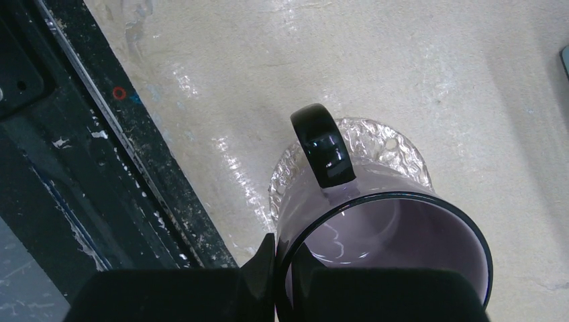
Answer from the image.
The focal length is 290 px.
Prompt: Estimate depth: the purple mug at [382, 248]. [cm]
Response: about 16.3 cm

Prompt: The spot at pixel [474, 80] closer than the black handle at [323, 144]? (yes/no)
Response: no

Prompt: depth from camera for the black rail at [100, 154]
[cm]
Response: about 21.1 cm

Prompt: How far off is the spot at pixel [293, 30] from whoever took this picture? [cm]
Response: about 18.7 cm

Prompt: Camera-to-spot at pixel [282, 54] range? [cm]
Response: about 19.1 cm

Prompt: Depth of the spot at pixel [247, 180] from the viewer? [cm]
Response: about 21.6 cm

